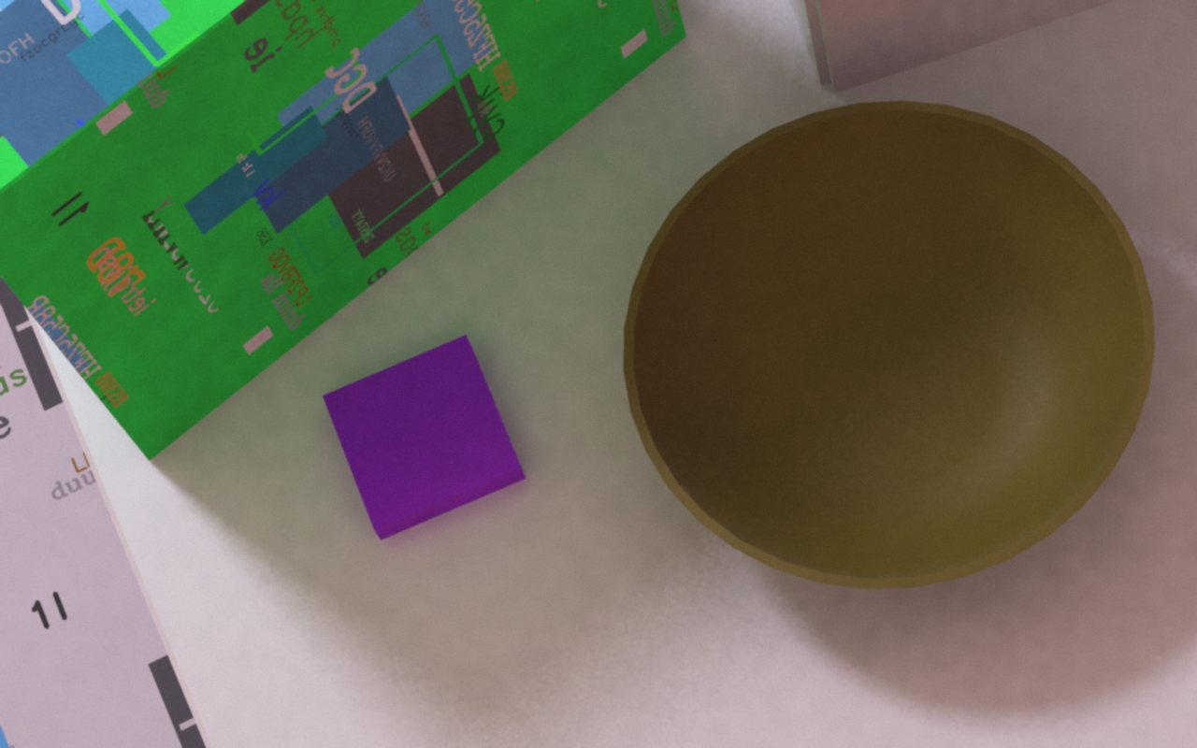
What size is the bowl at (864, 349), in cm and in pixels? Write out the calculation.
True size ≈ 15.0 cm
Edge pixels: (628, 398), (1149, 291)
Size in the image = √((1149 - 628)² + (398 - 291)²) = 532 px
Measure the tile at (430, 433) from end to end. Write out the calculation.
True size ≈ 4.7 cm
Edge pixels: (350, 468), (496, 406)
Size in the image = √((496 - 350)² + (468 - 406)²) = 159 px
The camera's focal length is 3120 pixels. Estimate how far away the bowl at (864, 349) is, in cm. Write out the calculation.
Distance = focal length · true size / size in the image = 3120 · 15.0 / 532 = 88.0 cm
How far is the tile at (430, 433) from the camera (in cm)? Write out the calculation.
Distance = focal length · true size / size in the image = 3120 · 4.7 / 159 = 92.2 cm
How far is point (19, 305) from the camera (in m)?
1.910
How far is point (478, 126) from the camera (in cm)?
93.8
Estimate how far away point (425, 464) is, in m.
0.931
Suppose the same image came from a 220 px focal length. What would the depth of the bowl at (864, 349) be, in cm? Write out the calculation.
Distance = focal length · true size / size in the image = 220 · 15.0 / 532 = 6.2 cm
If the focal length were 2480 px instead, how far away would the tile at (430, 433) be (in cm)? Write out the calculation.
Distance = focal length · true size / size in the image = 2480 · 4.7 / 159 = 73.3 cm
